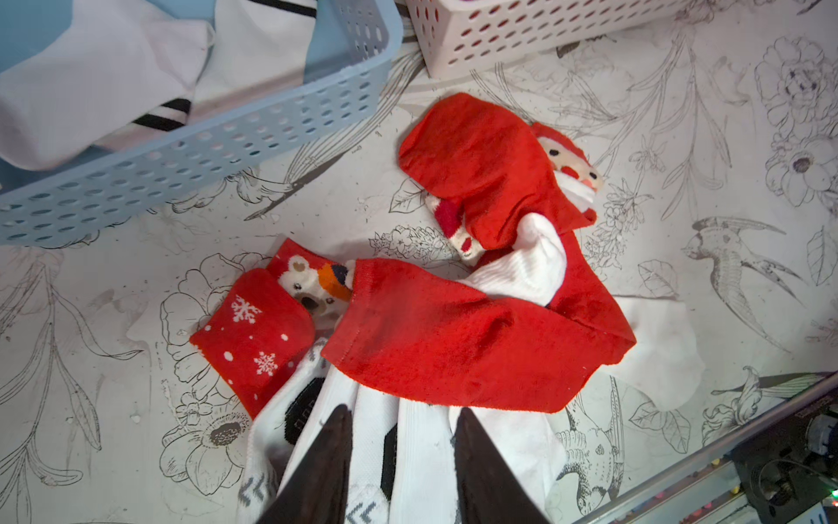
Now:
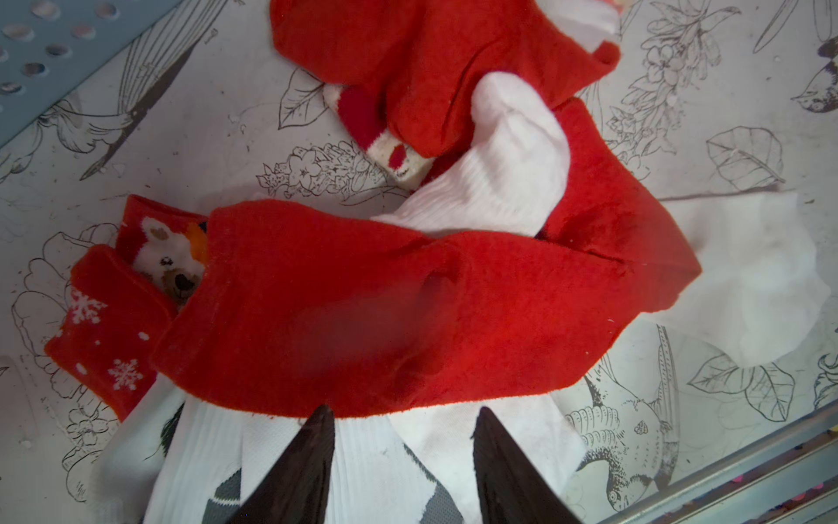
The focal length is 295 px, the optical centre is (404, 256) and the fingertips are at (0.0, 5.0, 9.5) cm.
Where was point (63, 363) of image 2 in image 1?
[210, 351]
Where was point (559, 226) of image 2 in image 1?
[557, 302]
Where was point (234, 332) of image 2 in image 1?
[376, 338]
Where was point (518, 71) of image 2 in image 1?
[543, 213]
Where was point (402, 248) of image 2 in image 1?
[475, 302]
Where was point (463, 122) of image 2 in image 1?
[510, 233]
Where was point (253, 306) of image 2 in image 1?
[384, 324]
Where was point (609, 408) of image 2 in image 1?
[580, 432]
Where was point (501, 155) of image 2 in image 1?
[536, 258]
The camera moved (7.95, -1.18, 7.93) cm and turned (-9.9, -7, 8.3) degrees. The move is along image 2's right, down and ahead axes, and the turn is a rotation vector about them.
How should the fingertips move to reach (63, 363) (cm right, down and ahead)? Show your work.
Match in image 1: (210, 351)
Lens distortion: small
With the camera's turn undone = (210, 351) rotated by (9.9, 7, -8.3) degrees = (275, 314)
Parallax in x = 275 − 63 = 212 px
Pixels from centre = 275 − 404 = -129 px
Depth = (focal length × move right − pixels from centre × move ahead) ÷ parallax = (295 × 7.95 − (-129) × 7.93) ÷ 212 = (2345.25 − (-1022.97)) ÷ 212 = 3368.22 ÷ 212 = 15.9 cm
Right of the camera ≈ -18.5 cm
Down from the camera ≈ 5.4 cm
Offset = (right, down, depth) − fingertips = (-18.5, 5.4, 15.9) − (0.0, 5.0, 9.5) = (-18.5, 0.4, 6.4) cm
If I closed now, would that point be between the fingertips? no
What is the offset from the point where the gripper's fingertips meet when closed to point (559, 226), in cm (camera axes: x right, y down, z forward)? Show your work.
Match in image 1: (557, 302)
Lens distortion: small
With the camera's turn undone = (557, 302) rotated by (9.9, 7, -8.3) degrees = (607, 225)
Parallax in x = 607 − 559 = 48 px
Pixels from centre = 607 − 404 = 203 px
Depth = (focal length × move right − pixels from centre × move ahead) ÷ parallax = (295 × 7.95 − 203 × 7.93) ÷ 48 = (2345.25 − 1609.79) ÷ 48 = 735.46 ÷ 48 = 15.3 cm
Right of the camera = (x − centre x) × depth ÷ focal length = (559 − 404) × 15.3 ÷ 295 = 8.0 cm
Down from the camera = (y − centre y) × depth ÷ focal length = (226 − 256) × 15.3 ÷ 295 = -1.6 cm
Offset = (right, down, depth) − fingertips = (8.0, -1.6, 15.3) − (0.0, 5.0, 9.5) = (8.0, -6.6, 5.8) cm
If I closed now, would that point be between the fingertips? no
